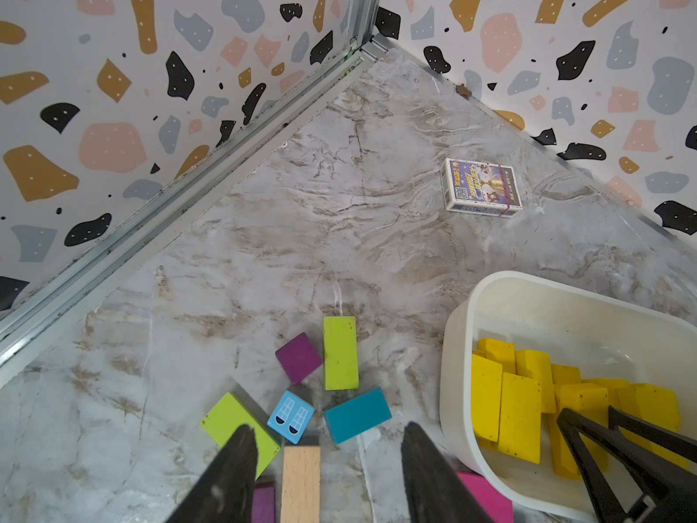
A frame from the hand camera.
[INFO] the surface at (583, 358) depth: 31.0cm
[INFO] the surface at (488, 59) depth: 42.2cm
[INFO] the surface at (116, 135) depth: 26.1cm
